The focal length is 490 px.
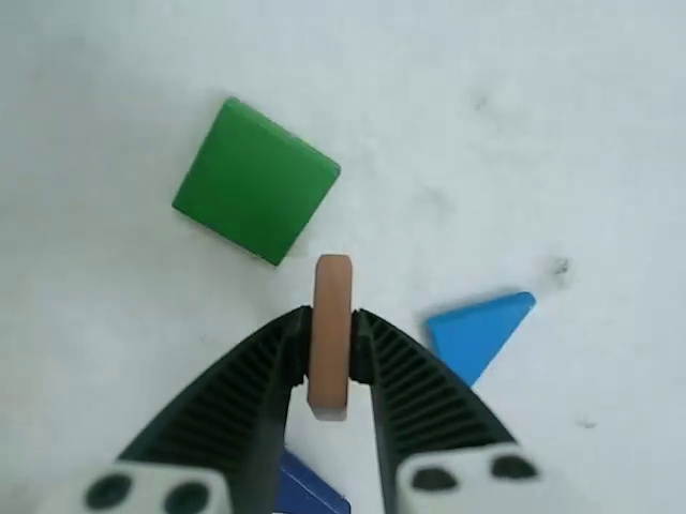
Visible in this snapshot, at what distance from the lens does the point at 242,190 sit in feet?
0.444

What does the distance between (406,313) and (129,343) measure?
9.7 centimetres

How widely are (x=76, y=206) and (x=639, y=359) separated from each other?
0.621 feet

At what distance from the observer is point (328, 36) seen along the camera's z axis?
0.126m

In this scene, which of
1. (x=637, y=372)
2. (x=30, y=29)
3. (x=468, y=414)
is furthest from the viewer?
(x=637, y=372)

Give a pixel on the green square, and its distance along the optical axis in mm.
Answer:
(255,180), 134 mm

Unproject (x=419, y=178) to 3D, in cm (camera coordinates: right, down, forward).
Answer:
(2.4, -2.1, 14.1)

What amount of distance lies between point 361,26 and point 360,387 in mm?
118

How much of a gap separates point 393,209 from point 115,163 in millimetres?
83

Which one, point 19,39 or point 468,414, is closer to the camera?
point 468,414

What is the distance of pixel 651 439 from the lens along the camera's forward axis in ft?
0.596

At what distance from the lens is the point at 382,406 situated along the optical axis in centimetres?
9.4

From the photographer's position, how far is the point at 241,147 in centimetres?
13.0

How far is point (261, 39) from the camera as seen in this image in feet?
0.417

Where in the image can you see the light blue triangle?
[477,331]

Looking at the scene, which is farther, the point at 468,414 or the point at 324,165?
the point at 324,165

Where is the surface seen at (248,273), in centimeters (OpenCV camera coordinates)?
(-2.9, 0.8, 15.7)

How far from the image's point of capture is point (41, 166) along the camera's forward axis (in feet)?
0.472

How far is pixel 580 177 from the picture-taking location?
5.50 inches
